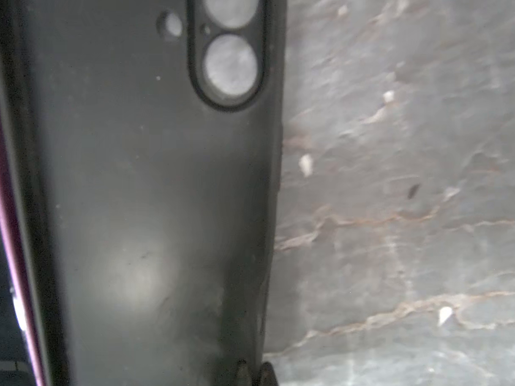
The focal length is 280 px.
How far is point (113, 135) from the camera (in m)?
0.087
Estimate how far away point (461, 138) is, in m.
0.096
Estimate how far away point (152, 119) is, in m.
0.087
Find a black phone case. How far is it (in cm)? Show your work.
Location: (145, 167)
Edges: (17, 206), (275, 206)
Size in pixels = 275 - 17 = 258 px
True size: about 8.1 cm
Depth = focal length * true size / size in pixels = 280 * 8.1 / 258 = 8.8 cm
